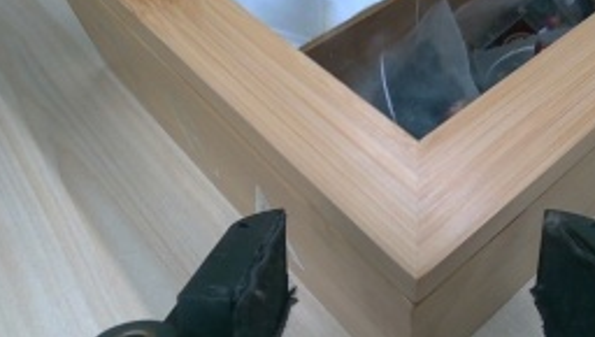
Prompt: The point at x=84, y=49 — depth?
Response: 29.5 cm

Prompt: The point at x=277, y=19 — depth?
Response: 17.5 cm

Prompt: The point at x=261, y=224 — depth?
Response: 9.5 cm

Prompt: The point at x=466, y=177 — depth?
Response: 10.0 cm

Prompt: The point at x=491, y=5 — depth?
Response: 18.3 cm

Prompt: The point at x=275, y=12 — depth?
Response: 17.5 cm

